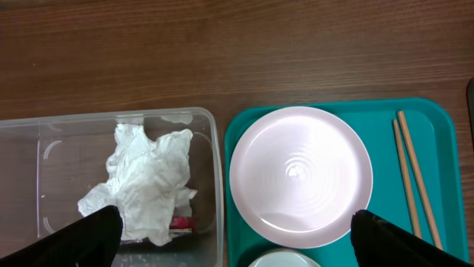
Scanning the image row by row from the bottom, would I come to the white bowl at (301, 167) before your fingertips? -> no
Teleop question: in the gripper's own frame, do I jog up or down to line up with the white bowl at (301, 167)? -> down
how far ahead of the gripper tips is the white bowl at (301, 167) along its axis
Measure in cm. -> around 21.3cm
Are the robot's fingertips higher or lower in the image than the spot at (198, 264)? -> higher
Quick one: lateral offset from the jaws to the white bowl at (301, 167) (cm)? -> right: 9.0cm
